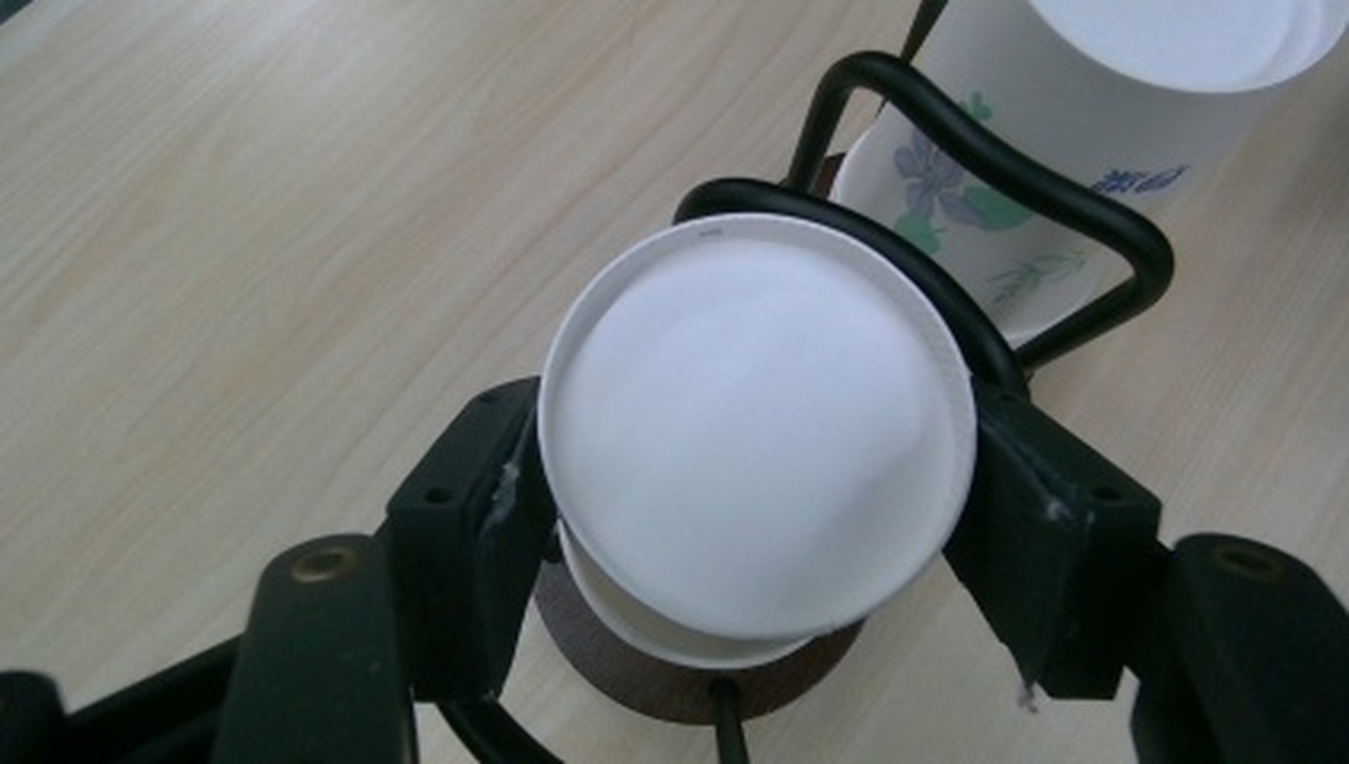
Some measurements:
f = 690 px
Prompt: Tell me if the top cup would slide into a 100 mm opening without touching the sides. Write 1 for yes and 0 for no.
Response: 1

Prompt: the depth at the top cup? Report lengths in millimeters. No need to be exact. Use a full sentence.
Response: Looking through the camera, the top cup is about 80 mm away.

